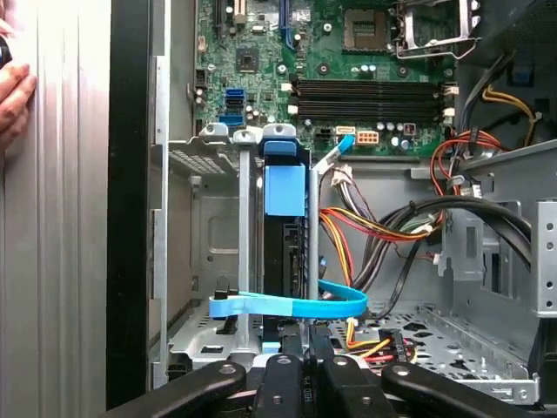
The camera sees the spot at pixel (x=268, y=178) at a depth of 18.0 centimetres.
Of the pair the spot at pixel (x=171, y=197) and the spot at pixel (x=2, y=239), the one farther out is the spot at pixel (x=2, y=239).
The distance between the lens and the spot at pixel (x=262, y=111) is 32.1 centimetres.
From where the picture was taken, the spot at pixel (x=362, y=44) is about 32.1 centimetres away.
In camera coordinates, the spot at pixel (x=494, y=152) has a depth of 28.3 centimetres.
The spot at pixel (x=2, y=239) and the spot at pixel (x=494, y=152) are 46.1 centimetres apart.
Between the spot at pixel (x=171, y=197) and the spot at pixel (x=362, y=44), the distance is 22.5 centimetres.
